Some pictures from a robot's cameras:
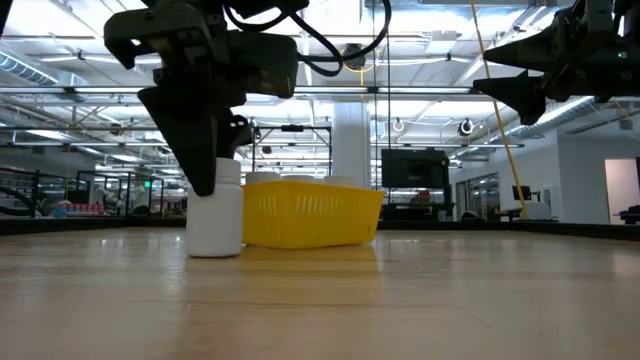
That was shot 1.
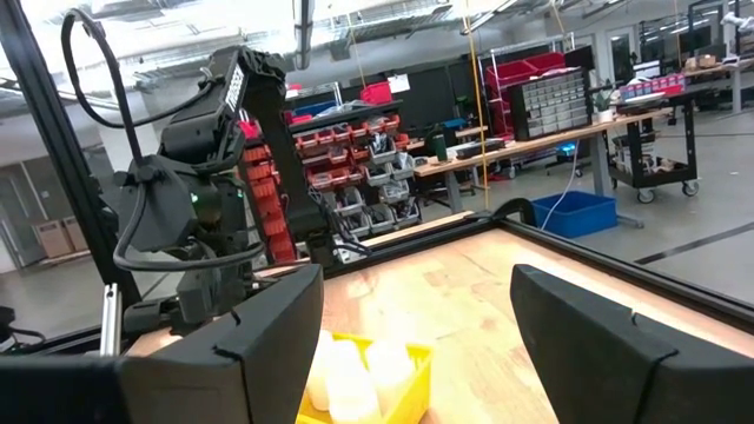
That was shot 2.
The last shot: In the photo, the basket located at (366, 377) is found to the left of the gripper.
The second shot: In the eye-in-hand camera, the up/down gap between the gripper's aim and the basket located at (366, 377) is 0.176 m down.
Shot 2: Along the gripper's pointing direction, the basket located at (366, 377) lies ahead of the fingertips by 0.144 m.
